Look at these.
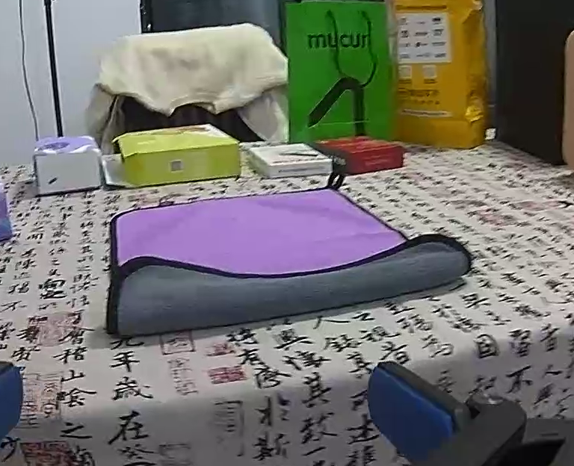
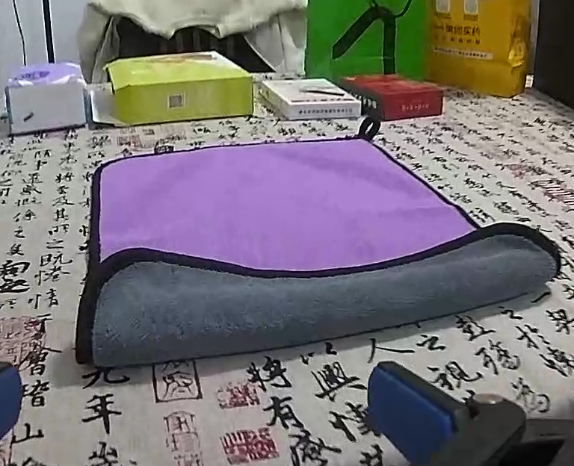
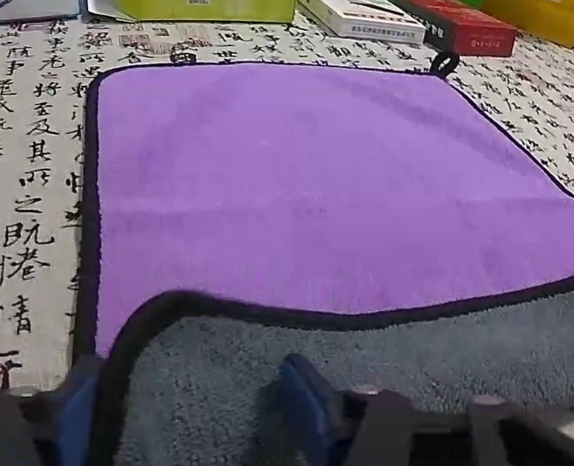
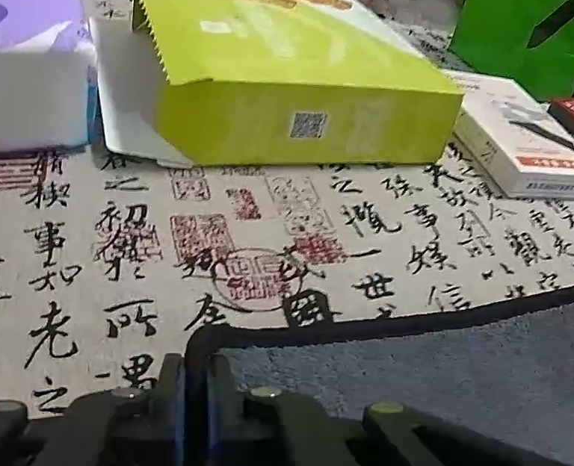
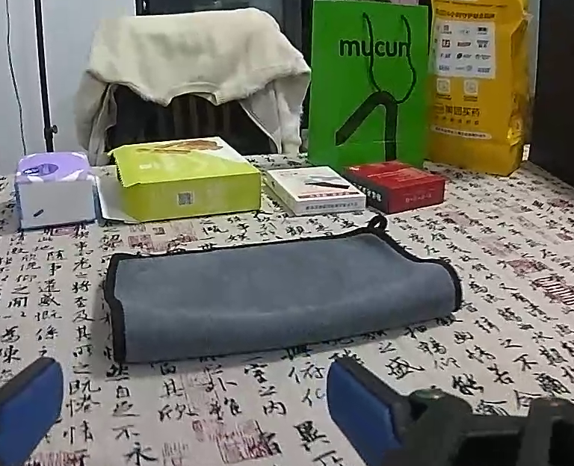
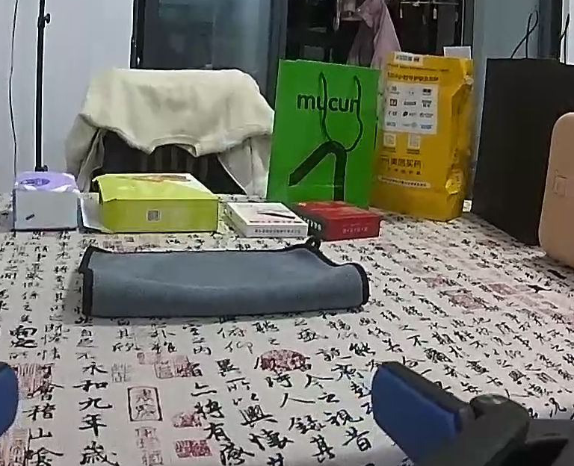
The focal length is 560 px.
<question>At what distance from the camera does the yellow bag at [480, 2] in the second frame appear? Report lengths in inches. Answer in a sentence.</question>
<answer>The camera sees the yellow bag at [480, 2] in the second frame at a depth of 31.6 in.</answer>
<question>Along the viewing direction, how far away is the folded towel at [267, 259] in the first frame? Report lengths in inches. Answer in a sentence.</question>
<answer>The range from the camera to the folded towel at [267, 259] in the first frame is 20.0 in.</answer>
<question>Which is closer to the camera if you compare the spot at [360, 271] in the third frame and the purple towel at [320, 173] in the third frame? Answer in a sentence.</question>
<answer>Comparing the spot at [360, 271] in the third frame and the purple towel at [320, 173] in the third frame, the smaller distance from the camera belongs to the spot at [360, 271] in the third frame.</answer>
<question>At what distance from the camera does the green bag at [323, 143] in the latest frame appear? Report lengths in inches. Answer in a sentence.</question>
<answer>The camera sees the green bag at [323, 143] in the latest frame at a depth of 38.2 in.</answer>
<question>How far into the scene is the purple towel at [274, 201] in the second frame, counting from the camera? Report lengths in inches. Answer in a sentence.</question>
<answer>The z-distance from the camera to the purple towel at [274, 201] in the second frame is 17.4 in.</answer>
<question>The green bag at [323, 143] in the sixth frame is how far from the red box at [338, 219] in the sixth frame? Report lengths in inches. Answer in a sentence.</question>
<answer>As the crow flies, the red box at [338, 219] in the sixth frame to the green bag at [323, 143] in the sixth frame is 7.6 in.</answer>
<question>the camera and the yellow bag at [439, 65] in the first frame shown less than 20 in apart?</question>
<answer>no</answer>
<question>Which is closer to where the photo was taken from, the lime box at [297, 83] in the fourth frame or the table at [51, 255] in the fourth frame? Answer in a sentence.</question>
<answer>Of the lime box at [297, 83] in the fourth frame and the table at [51, 255] in the fourth frame, the one in front from the camera's view is the table.</answer>
